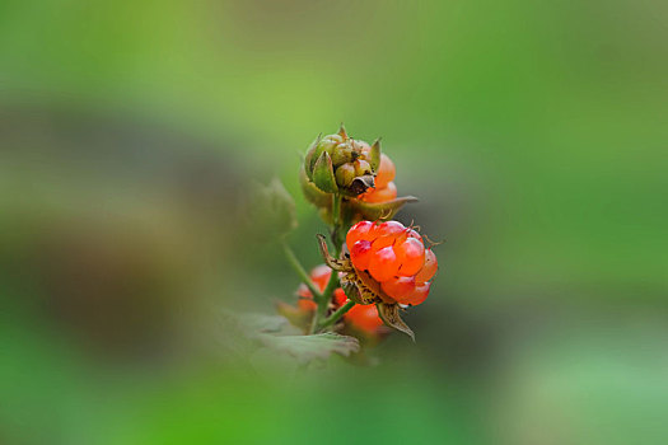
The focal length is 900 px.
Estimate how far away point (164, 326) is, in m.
0.110
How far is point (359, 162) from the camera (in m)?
0.120
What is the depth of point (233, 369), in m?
0.111
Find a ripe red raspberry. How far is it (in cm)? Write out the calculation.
Position in the image: (393, 260)
Edges: (353, 226), (429, 289)
Apparent span = √((429 − 353)² + (289 − 226)²) = 99 px
Actual span ≈ 1.3 cm
Depth = focal length × actual span / apparent span = 900 × 1.3 / 99 = 11.8 cm
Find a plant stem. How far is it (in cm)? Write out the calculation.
Position in the image: (334, 276)
Edges: (314, 332), (341, 196)
Apparent span = √((341 − 314)² + (332 − 196)²) = 139 px
Actual span ≈ 2.0 cm
Depth = focal length × actual span / apparent span = 900 × 2.0 / 139 = 12.9 cm
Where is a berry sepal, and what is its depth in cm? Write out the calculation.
Position in the image: (365, 290)
Edges: (317, 235), (414, 337)
Apparent span = √((414 − 317)² + (337 − 235)²) = 141 px
Actual span ≈ 1.8 cm
Depth = focal length × actual span / apparent span = 900 × 1.8 / 141 = 11.5 cm
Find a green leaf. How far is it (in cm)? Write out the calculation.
Position in the image: (312, 345)
Edges: (262, 343), (359, 346)
Apparent span = √((359 − 262)² + (346 − 343)²) = 97 px
Actual span ≈ 1.2 cm
Depth = focal length × actual span / apparent span = 900 × 1.2 / 97 = 11.1 cm
